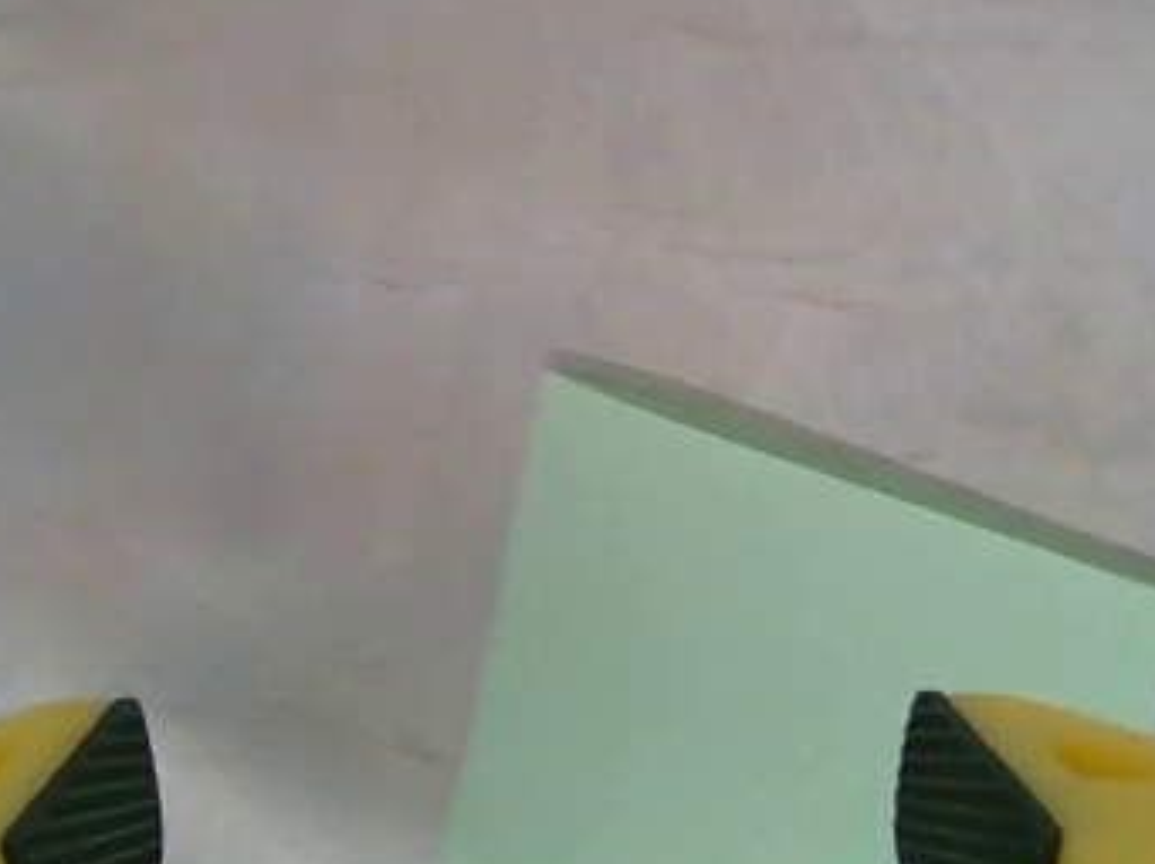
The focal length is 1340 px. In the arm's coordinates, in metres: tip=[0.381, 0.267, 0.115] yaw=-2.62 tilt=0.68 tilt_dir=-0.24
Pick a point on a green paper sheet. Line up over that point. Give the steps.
Green paper sheet: pixel (736, 594)
Going straight down, the gripper lands at: (907, 508)
Offset right in the picture: about -0.025 m
Offset up in the picture: about -0.015 m
Picture right, in the arm's axes = (cos(yaw), sin(yaw)) = (cos(-2.62), sin(-2.62)) = (-0.867, -0.498)
Picture up, in the arm's axes = (-sin(yaw), cos(yaw)) = (0.498, -0.867)
Move = offset right * picture right + offset up * picture up = -0.025 * (-0.867, -0.498) + (-0.015) * (0.498, -0.867) = (0.014, 0.025) m
New position = tip + move = (0.381, 0.267) + (0.014, 0.025) = (0.395, 0.292) m
Distance to move = sqrt(0.014^2 + 0.025^2) = 0.029 m
Lined up to begin with (within 0.02 m)? 0.029 >= 0.02, so no
